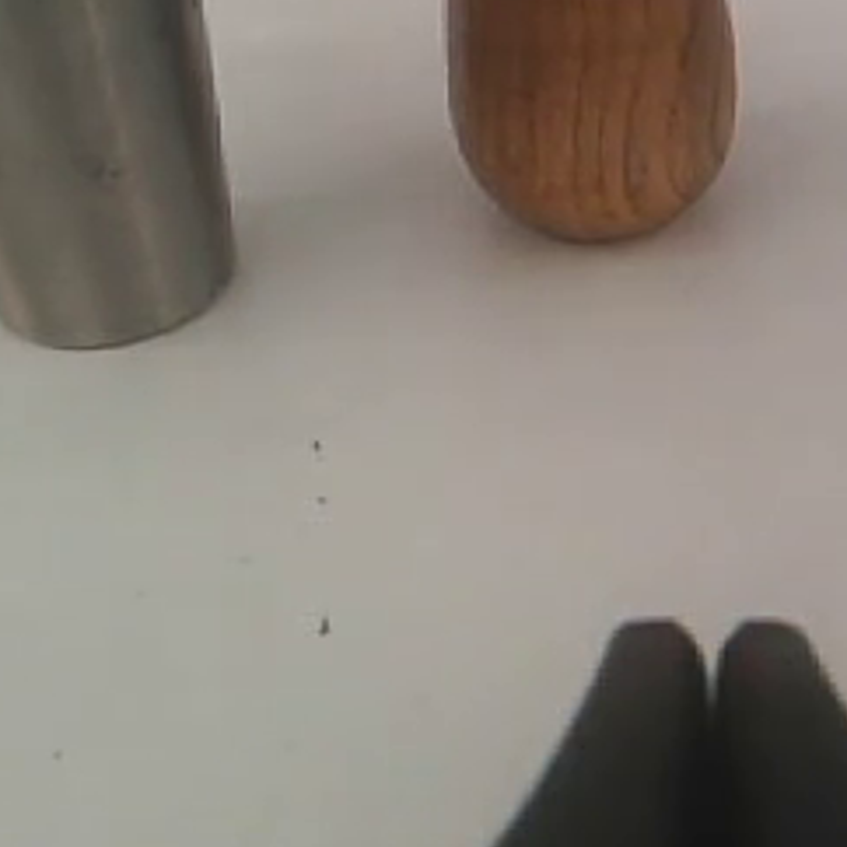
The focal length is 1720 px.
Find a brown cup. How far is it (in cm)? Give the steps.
Position in the image: (589, 64)
Edge pixels: (446, 61), (733, 61)
Span in pixels = 733 - 446 = 287 px
True span ~ 7.7 cm
Distance from the camera = focal length * true span / span in pixels = 1720 * 7.7 / 287 = 46.1 cm
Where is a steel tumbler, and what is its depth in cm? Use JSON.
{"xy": [40, 64], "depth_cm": 38.6}
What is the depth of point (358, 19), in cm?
60.3
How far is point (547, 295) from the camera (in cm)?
46.2
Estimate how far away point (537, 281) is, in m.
0.467
